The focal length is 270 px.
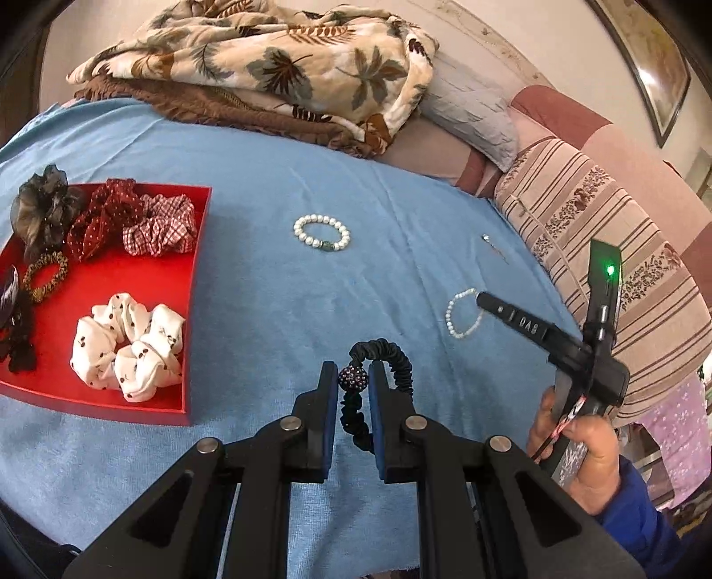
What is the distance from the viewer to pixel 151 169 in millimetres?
279

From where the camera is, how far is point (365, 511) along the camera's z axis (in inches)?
6.39

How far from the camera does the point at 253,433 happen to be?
17.1cm

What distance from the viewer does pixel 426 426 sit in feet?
0.242

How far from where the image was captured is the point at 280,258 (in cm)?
28.8

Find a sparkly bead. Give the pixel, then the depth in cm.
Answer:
[353, 378], 12.2 cm

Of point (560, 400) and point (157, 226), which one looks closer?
point (560, 400)

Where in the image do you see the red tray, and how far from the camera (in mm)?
(187,348), 165 mm

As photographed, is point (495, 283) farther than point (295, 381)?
Yes

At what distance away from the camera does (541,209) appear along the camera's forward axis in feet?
1.876

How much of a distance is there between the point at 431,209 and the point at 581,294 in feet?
1.307

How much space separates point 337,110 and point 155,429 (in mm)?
604

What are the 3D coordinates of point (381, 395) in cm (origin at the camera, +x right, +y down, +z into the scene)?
(1.0, 3.4, 9.3)

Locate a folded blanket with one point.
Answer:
(267, 67)

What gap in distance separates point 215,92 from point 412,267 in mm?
525

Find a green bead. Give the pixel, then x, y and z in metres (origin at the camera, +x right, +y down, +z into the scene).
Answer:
(327, 246), at (-0.032, -0.063, 0.322)

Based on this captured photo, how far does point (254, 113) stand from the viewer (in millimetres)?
430

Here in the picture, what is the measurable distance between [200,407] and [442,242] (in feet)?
1.419

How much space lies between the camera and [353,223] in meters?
0.384

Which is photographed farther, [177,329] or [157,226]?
[157,226]

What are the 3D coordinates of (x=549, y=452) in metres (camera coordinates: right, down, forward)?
(0.159, 0.125, 0.154)
